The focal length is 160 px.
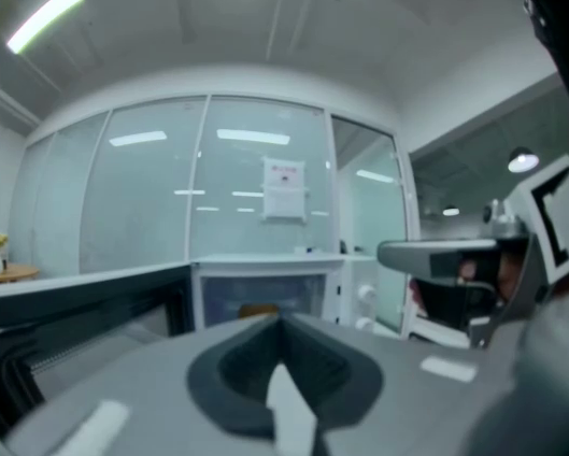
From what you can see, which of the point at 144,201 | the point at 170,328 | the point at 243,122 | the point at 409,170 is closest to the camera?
the point at 170,328

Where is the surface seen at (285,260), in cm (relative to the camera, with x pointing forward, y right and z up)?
(32.3, 0.2, -6.7)

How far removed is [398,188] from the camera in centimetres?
153.4

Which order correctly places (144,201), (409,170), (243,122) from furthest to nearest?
(409,170), (243,122), (144,201)

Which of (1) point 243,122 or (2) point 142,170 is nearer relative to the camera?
(2) point 142,170

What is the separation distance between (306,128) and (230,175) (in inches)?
30.67

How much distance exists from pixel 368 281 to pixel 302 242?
83.1cm

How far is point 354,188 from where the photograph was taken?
177.1 cm

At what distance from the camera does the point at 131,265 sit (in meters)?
0.846

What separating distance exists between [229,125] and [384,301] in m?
2.408

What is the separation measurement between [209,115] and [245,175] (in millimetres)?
637

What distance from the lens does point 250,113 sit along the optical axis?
1.188m

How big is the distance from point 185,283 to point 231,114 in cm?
139.2

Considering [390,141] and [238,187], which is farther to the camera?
[390,141]

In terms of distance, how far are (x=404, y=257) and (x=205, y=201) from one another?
44.22 inches

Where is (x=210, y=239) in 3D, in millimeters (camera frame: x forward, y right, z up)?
(1005, -488, -72)

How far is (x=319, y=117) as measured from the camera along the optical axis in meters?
1.348

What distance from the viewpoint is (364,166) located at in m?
1.722

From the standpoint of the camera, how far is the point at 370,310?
0.327 m

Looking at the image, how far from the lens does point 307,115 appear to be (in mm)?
1316

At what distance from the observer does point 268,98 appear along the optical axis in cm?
123.0

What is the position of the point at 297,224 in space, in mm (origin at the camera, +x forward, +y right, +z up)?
(1161, 93, 27)

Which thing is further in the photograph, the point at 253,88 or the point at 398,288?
the point at 398,288
